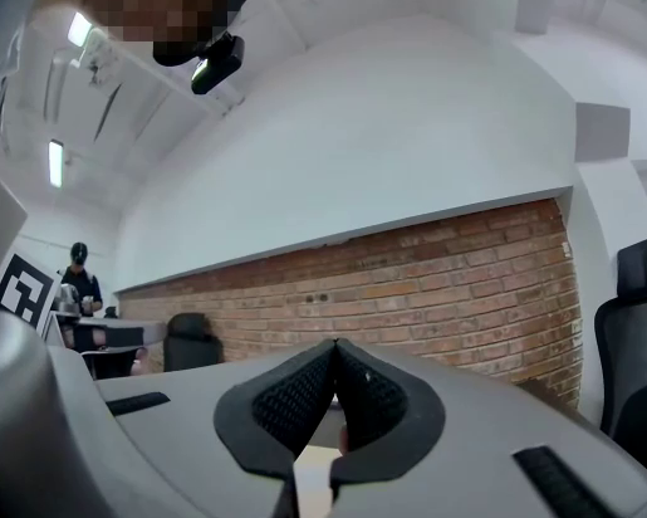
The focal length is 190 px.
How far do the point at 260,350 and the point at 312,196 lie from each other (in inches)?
31.83

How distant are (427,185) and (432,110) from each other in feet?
1.222

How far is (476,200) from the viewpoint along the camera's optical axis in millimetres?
482

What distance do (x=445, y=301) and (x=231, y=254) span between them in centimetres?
98.5

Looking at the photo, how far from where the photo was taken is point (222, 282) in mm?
1139

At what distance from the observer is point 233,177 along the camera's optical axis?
1050 millimetres

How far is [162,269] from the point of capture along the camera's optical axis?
1.349 m

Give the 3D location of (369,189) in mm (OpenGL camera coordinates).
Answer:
(169, 254, -650)

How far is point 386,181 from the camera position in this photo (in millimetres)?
626

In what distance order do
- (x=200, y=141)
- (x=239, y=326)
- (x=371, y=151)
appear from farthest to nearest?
(x=200, y=141)
(x=239, y=326)
(x=371, y=151)

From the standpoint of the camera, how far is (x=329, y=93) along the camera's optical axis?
0.831 m

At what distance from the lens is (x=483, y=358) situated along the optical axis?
50.8cm

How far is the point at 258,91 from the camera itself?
1185 mm

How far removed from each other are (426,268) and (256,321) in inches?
33.78

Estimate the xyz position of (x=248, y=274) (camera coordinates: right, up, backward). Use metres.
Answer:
(-0.429, -0.092, -1.045)

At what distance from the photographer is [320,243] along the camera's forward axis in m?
0.774

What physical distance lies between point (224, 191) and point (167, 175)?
144.7 centimetres

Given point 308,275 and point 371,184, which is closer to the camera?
point 371,184

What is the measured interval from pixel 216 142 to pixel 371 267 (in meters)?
1.532

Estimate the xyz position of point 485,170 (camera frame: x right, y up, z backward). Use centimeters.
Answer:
(54.3, 29.4, -47.1)

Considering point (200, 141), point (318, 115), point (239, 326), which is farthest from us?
point (200, 141)

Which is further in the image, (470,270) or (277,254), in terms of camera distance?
(277,254)

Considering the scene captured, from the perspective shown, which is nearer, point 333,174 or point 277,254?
point 333,174
